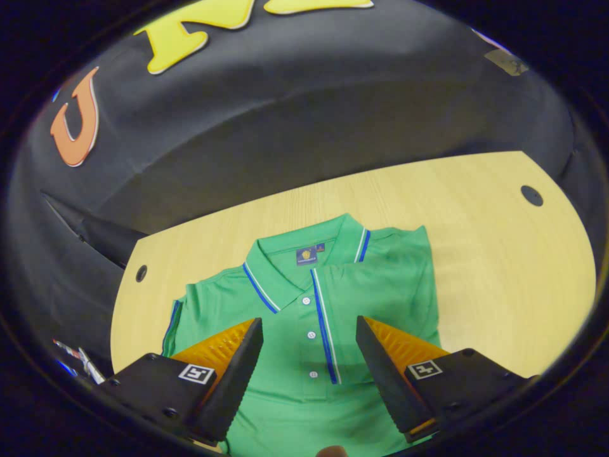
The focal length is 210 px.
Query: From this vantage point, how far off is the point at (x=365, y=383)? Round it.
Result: About 13 cm
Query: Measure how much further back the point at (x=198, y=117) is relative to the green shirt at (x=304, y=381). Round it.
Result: About 8 cm
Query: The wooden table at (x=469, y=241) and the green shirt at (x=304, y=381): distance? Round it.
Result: About 27 cm
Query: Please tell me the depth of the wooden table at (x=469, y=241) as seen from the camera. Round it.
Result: About 19 cm
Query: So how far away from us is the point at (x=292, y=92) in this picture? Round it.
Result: About 22 cm
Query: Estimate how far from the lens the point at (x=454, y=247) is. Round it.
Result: About 20 cm
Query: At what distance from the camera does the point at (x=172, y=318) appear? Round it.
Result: About 25 cm
